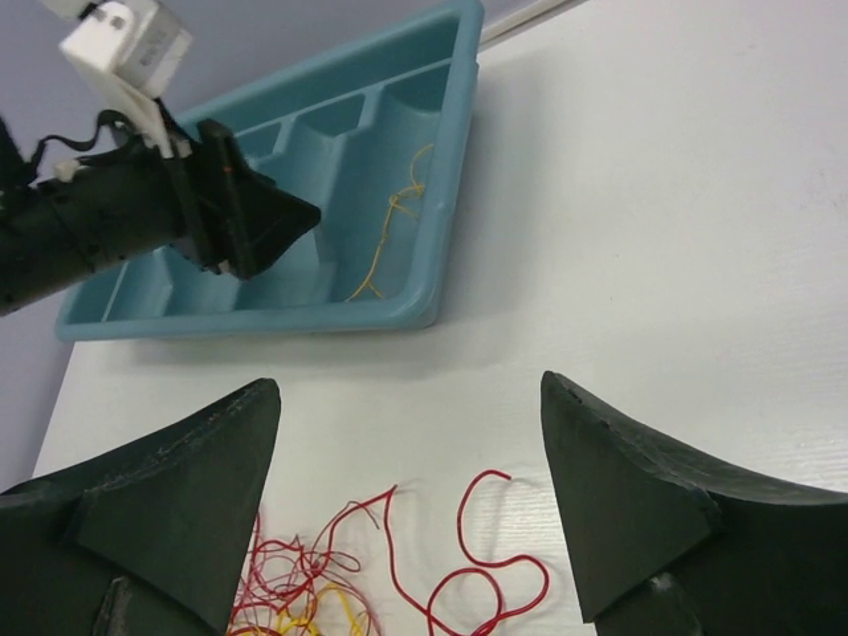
The blue tray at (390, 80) lies to the gripper's left.
The gripper's remaining advance to be level with the blue tray is 419 mm.
